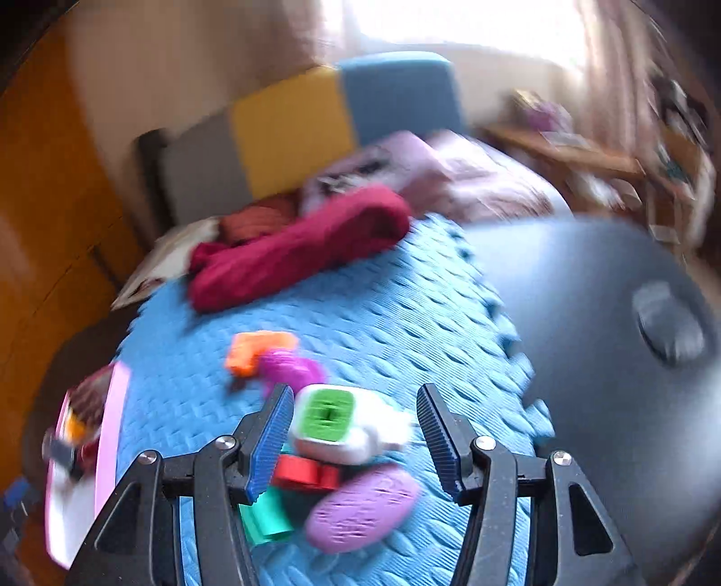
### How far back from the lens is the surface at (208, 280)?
about 33.1 cm

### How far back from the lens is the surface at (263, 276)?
about 32.6 cm

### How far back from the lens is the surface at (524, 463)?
about 6.9 cm

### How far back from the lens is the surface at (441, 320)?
about 24.8 cm

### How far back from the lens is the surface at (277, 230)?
about 62.7 cm

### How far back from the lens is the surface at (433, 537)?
about 12.6 cm

